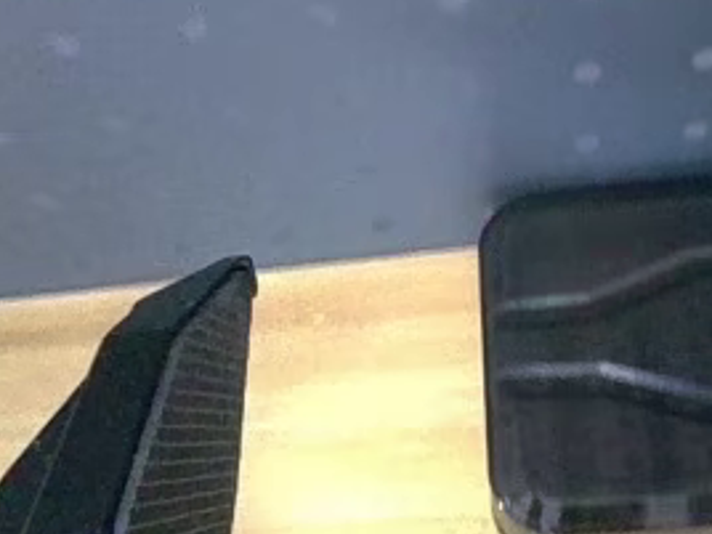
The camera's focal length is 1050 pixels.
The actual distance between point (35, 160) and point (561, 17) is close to 0.15 meters.
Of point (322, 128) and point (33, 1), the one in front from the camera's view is point (33, 1).
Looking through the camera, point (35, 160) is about 0.31 meters away.
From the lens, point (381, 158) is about 0.31 meters away.
